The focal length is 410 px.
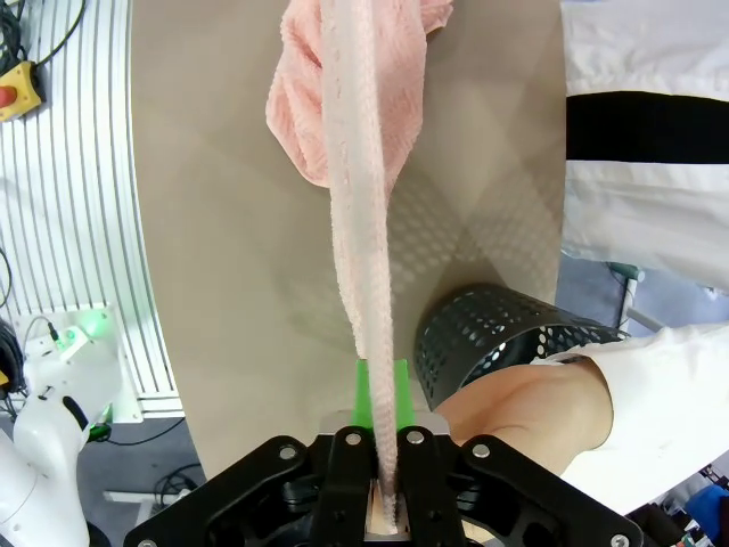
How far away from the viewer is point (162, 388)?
2.253 feet

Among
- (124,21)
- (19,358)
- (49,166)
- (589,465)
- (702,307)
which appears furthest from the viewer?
(702,307)

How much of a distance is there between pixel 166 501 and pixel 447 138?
2.013 m

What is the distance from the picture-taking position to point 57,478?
390 millimetres

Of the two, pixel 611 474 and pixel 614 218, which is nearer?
pixel 614 218

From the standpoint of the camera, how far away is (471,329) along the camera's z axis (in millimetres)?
459

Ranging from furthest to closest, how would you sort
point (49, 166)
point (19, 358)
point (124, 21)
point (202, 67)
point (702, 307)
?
point (702, 307) > point (19, 358) > point (49, 166) > point (124, 21) > point (202, 67)

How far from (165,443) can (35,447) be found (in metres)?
1.406

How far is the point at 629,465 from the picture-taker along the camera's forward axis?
2.869ft

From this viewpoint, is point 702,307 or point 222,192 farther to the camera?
point 702,307

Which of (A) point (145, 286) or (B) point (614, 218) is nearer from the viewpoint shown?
(B) point (614, 218)

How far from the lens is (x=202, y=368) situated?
547mm

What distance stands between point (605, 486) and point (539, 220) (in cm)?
80.3

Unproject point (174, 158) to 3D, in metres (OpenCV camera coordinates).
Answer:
(-0.236, -0.151, 0.456)

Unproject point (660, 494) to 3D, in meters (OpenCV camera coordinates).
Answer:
(0.999, 0.723, 1.010)

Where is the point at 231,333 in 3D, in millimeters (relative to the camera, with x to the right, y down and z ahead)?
(-183, 70, 539)

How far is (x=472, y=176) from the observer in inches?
21.04

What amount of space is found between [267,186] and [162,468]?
174.8cm

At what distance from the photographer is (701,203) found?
1.164ft

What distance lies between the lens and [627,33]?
391 mm

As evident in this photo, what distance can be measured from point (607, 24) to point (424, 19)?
261 millimetres

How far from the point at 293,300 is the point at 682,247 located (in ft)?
1.676

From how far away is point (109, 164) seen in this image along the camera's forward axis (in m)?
0.554
